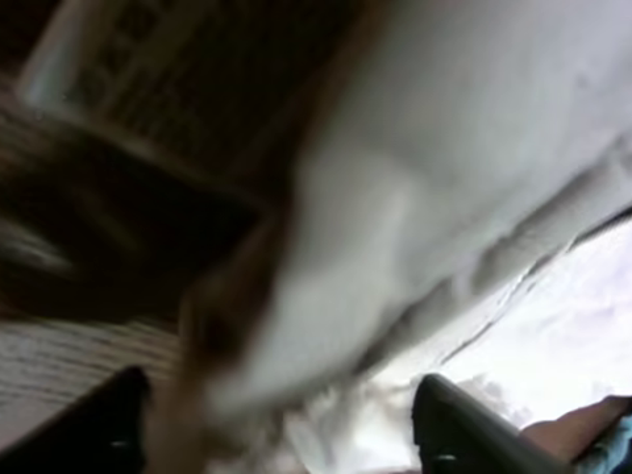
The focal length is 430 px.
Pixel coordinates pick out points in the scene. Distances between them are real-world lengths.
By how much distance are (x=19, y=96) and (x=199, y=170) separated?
1.44 inches

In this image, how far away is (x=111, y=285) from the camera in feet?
0.32

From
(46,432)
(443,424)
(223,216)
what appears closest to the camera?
(46,432)

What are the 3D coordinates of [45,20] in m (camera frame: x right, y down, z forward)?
(-0.046, -0.037, 0.069)

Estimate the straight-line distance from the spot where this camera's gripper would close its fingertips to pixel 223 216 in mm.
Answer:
43

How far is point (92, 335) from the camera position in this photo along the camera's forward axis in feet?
0.33

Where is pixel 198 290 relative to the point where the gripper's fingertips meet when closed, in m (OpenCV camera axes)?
(-0.023, -0.020, 0.014)

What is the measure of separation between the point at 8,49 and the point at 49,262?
4.2cm

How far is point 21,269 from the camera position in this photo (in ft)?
0.28

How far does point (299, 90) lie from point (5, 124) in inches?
2.22

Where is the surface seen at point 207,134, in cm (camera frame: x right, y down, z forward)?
(-2.3, -2.2, 9.0)

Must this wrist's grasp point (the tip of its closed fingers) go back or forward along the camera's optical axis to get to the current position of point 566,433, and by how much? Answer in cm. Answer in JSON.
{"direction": "forward", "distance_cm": 29.7}

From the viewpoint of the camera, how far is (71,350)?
9.9 cm

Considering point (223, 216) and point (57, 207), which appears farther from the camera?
point (223, 216)

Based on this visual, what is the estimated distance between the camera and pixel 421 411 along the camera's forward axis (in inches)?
3.66

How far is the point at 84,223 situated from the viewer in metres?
0.09

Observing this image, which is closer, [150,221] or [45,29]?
[45,29]

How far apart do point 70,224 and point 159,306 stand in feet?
0.10

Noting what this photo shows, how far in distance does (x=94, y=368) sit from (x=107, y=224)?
1.57 inches

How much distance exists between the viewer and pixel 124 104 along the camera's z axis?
0.08 meters

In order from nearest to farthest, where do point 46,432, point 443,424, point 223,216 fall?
point 46,432
point 443,424
point 223,216

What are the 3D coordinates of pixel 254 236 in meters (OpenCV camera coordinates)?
(-0.016, 0.000, 0.107)

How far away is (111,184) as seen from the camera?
88 mm

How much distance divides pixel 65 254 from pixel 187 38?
0.170 feet

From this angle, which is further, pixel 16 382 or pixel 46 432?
pixel 16 382

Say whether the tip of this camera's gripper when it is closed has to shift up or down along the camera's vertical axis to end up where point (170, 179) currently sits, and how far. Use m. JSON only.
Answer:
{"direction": "up", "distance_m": 0.047}

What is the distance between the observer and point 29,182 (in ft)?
0.26
